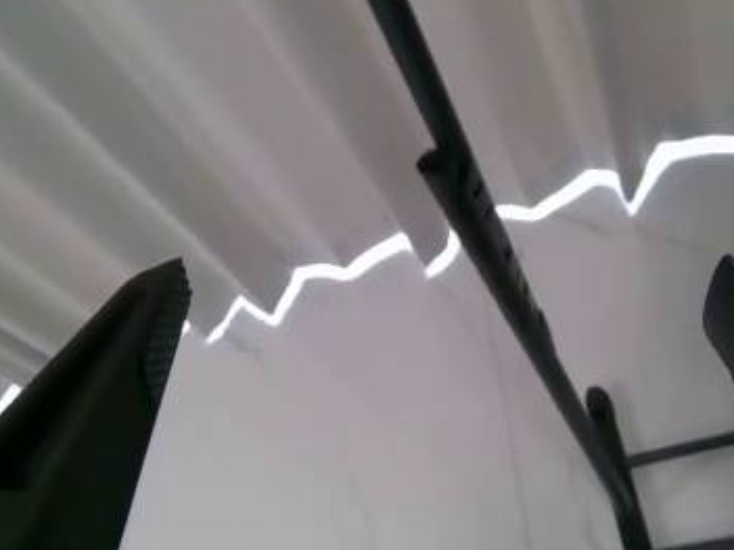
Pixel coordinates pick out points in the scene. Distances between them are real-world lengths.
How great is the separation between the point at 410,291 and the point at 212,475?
1.820ft

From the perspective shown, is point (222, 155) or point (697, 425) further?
point (222, 155)

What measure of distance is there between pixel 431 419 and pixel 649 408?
0.376m

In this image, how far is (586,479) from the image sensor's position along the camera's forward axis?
1.036 meters

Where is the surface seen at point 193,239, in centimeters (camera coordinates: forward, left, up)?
(141.7, 35.7, 7.2)

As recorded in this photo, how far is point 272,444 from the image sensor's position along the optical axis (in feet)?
4.424

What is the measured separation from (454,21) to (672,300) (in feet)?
1.955

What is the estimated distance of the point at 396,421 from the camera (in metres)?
1.252

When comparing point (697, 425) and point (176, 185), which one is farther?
point (176, 185)

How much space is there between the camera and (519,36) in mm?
1118

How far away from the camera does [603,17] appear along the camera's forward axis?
1081 mm

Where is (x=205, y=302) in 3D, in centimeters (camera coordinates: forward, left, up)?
(155.5, 36.4, -6.3)

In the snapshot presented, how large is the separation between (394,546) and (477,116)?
0.773 metres

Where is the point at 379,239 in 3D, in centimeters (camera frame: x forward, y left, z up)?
(147.9, -3.0, 7.6)

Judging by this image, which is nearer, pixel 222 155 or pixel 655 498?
pixel 655 498

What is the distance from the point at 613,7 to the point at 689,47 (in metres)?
0.165

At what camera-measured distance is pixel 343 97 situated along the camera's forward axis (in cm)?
118.5

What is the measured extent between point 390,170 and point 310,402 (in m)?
0.491

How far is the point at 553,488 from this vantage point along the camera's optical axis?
104.9 centimetres

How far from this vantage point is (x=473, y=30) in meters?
1.111

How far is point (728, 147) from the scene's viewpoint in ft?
4.137
